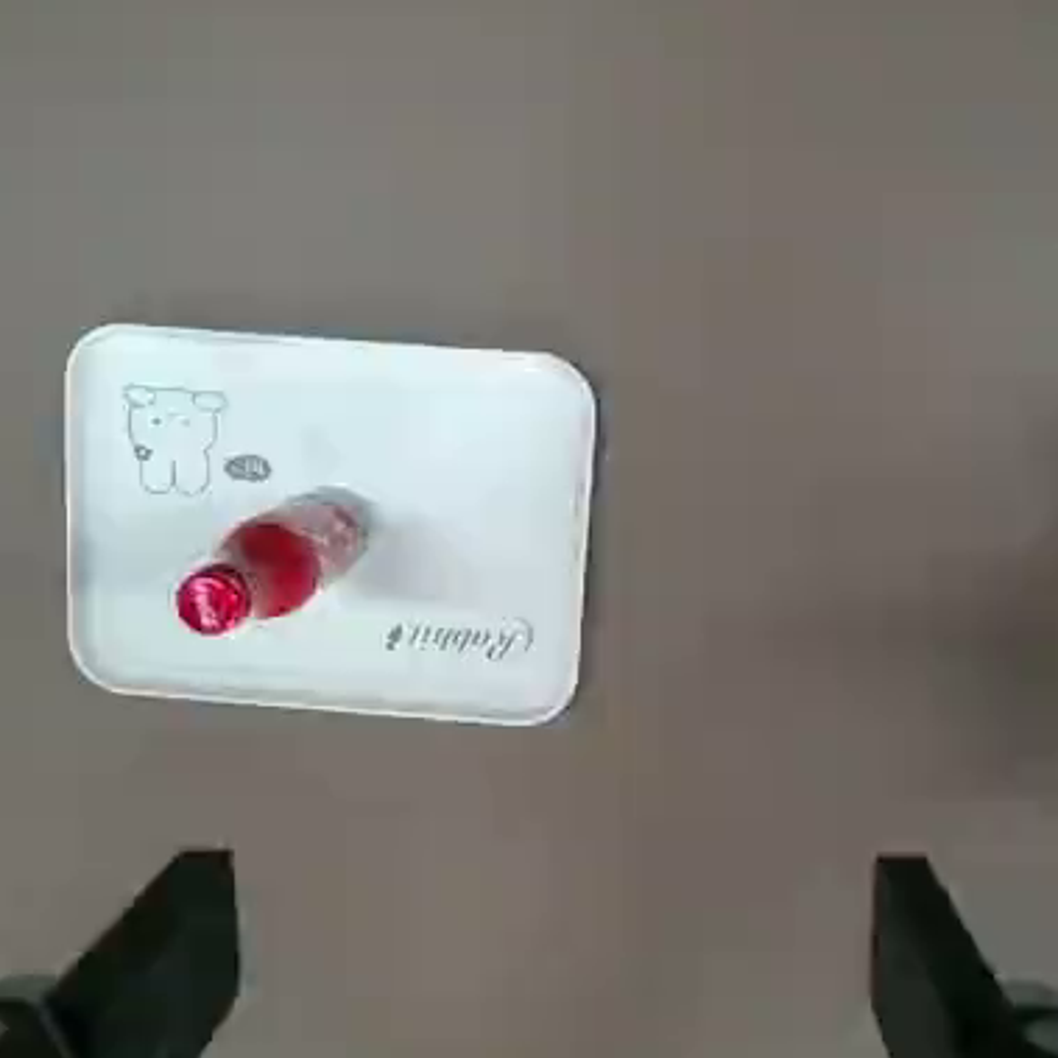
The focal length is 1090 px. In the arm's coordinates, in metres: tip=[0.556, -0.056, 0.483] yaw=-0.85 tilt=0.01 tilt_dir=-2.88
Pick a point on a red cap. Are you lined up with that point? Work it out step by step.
Red cap: pixel (213, 595)
Where the gripper would land: (622, 496)
Gap right in the image: about -0.172 m
Gap up in the image: about -0.021 m
Image right, in the arm's axes = (cos(yaw), sin(yaw)) = (cos(-0.85), sin(-0.85)) = (0.660, -0.751)
Image up, in the arm's axes = (-sin(yaw), cos(yaw)) = (0.751, 0.660)
Move = gap right * image right + gap up * image up = -0.172 * (0.660, -0.751) + (-0.021) * (0.751, 0.660) = (-0.129, 0.115) m
Target = tip + move = (0.556, -0.056) + (-0.129, 0.115) = (0.427, 0.059) m
Distance to move = sqrt((-0.129)^2 + 0.115^2) = 0.173 m
Lined up (within 0.02 m)? 0.173 >= 0.02, so no
